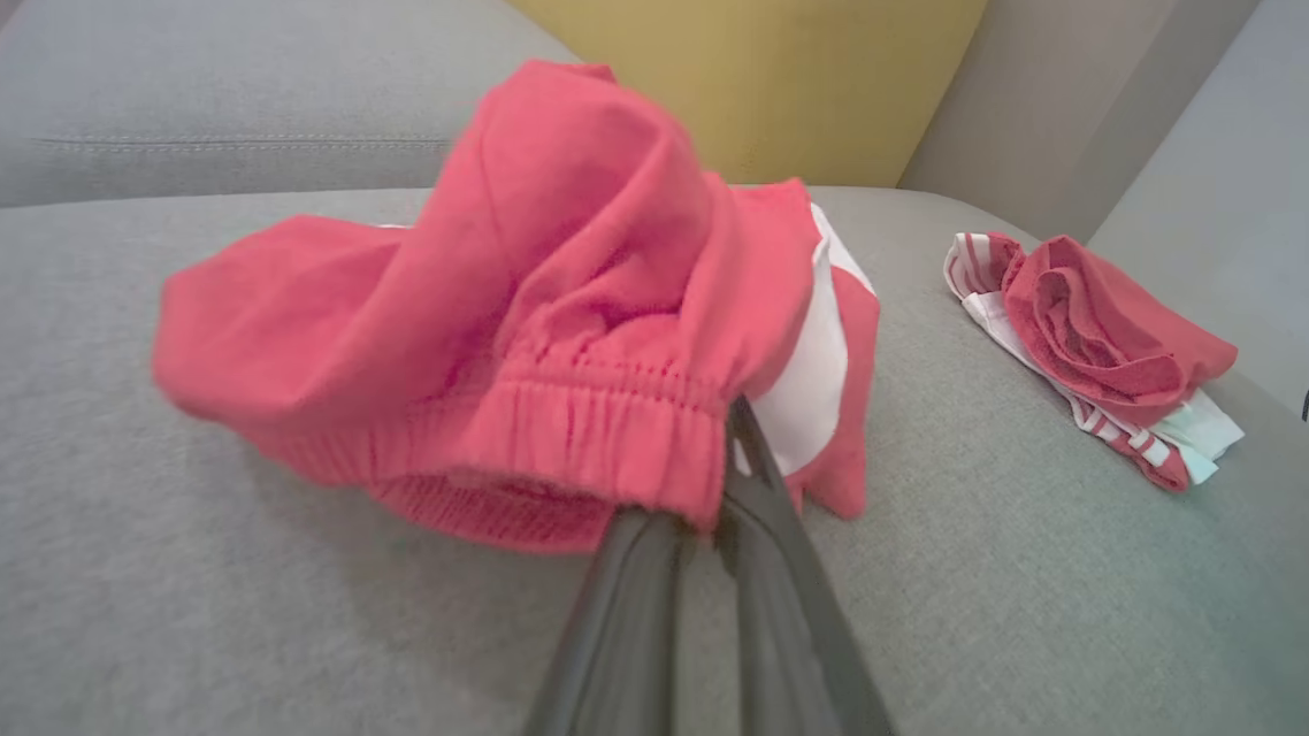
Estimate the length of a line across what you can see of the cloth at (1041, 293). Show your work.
Actual span ≈ 14.4 cm
Endpoints: (957, 237), (1190, 394)
Span in the image = √((1190 − 957)² + (394 − 237)²) = 281 px
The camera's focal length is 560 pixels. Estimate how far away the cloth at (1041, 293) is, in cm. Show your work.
Distance = focal length × actual span / span in the image = 560 × 14.4 / 281 = 28.7 cm
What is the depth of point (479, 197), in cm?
9.5
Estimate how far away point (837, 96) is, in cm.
59.8
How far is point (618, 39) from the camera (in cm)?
73.3
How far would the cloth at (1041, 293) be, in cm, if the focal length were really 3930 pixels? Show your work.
Distance = focal length × actual span / span in the image = 3930 × 14.4 / 281 = 201.4 cm
